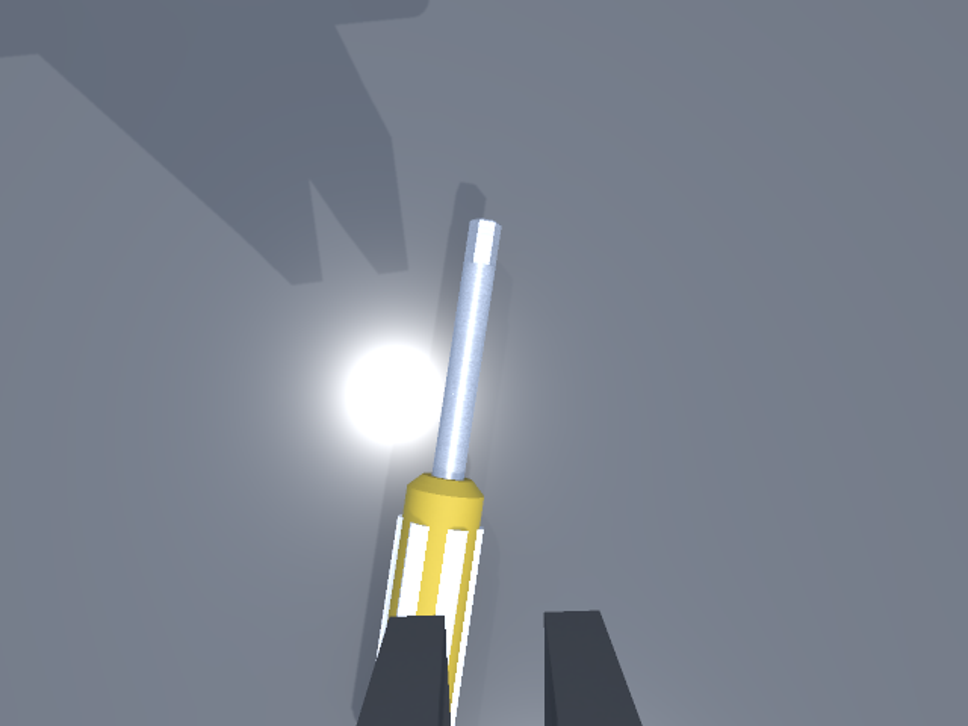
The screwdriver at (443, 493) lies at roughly 17.4 cm from the camera.
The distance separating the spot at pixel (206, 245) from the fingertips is 12.5 cm.
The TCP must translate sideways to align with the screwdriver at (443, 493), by 1.0 cm to the left.
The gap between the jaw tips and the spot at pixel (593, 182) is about 12.8 cm.
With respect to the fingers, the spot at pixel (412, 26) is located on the left.
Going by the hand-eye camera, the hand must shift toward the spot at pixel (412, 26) up.
